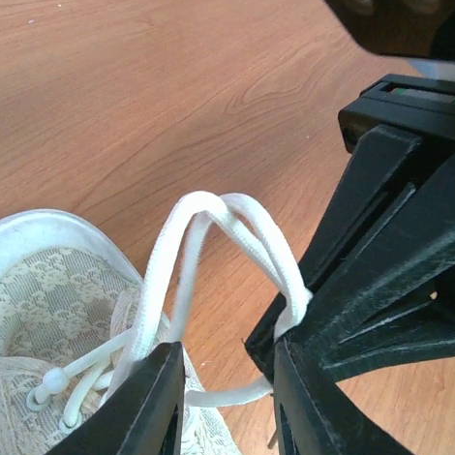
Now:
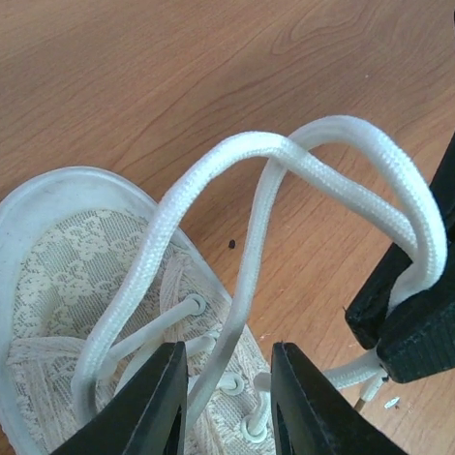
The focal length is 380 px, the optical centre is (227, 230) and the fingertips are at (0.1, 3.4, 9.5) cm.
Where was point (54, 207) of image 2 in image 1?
[23, 244]
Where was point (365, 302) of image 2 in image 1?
[258, 334]
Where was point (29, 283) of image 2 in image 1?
out of view
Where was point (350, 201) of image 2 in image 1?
[252, 254]
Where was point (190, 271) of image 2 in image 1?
[138, 303]
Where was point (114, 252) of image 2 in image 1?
[73, 284]
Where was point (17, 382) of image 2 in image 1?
out of view
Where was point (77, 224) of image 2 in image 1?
[42, 259]
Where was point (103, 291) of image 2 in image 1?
[60, 319]
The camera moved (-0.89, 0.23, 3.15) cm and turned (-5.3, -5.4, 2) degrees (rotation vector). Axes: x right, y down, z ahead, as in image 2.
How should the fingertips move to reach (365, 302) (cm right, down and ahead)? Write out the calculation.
In image 1: (258, 334)
Lens distortion: small
Without the rotation = (258, 334) rotated by (5.3, 5.4, -2) degrees = (296, 296)
Disparity in x = 296 - 365 = -69 px
Pixels from centre = 296 - 227 = 69 px
Depth = (focal length · move right - pixels from centre · move ahead) / disparity = (380 · (-0.89) - 69 · 3.15) / (-69) = (-338.2 - 217.35) / (-69) = -555.55 / (-69) = 8.1 cm
Right of the camera = (x - centre x) · depth / focal length = (365 - 227) · 8.1 / 380 = 2.9 cm
Down from the camera = (y - centre y) · depth / focal length = (302 - 230) · 8.1 / 380 = 1.5 cm
Offset = (right, down, depth) - fingertips = (2.9, 1.5, 8.1) - (0.1, 3.4, 9.5) = (2.8, -1.9, -1.4) cm
Between the fingers? no
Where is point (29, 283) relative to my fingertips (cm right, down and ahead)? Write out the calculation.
In image 1: out of view, so can't triangulate
Depth by eye ≈ 13.3 cm
Right of the camera = (x - centre x) · depth / focal length = (29 - 227) · 13.3 / 380 = -6.9 cm
Down from the camera = (y - centre y) · depth / focal length = (283 - 230) · 13.3 / 380 = 1.9 cm
Offset = (right, down, depth) - fingertips = (-6.9, 1.9, 13.3) - (0.1, 3.4, 9.5) = (-7.0, -1.5, 3.8) cm
Between the fingers? no
